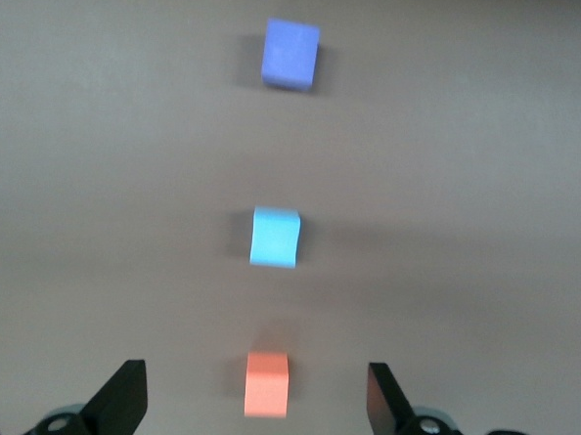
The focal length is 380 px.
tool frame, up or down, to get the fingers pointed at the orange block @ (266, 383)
Down.
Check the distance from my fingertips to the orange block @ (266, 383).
40.1 centimeters.
